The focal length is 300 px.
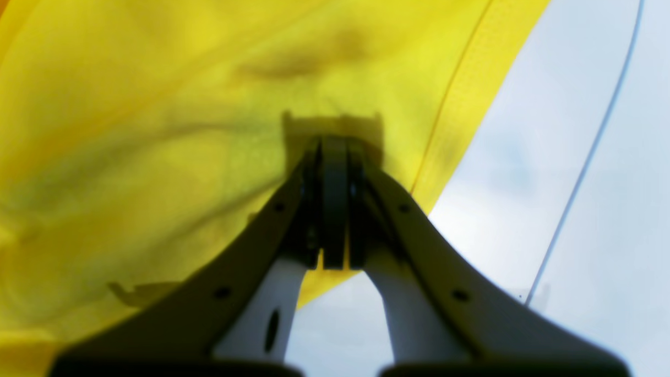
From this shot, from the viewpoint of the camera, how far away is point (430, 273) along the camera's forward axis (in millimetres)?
63

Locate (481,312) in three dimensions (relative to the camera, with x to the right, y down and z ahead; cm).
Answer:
(2.7, 2.3, 5.4)

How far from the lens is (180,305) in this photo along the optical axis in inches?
2.23

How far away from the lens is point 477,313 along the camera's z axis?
0.177 feet

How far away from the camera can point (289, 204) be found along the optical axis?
0.086m

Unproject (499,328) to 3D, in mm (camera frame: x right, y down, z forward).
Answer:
(28, 24, 51)

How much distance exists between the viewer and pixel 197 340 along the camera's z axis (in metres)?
0.050

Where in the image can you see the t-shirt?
(152,98)

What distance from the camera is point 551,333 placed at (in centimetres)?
5.1

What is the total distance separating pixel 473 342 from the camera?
0.160 ft

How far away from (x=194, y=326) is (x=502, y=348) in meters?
0.051

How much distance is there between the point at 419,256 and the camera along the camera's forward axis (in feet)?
0.219
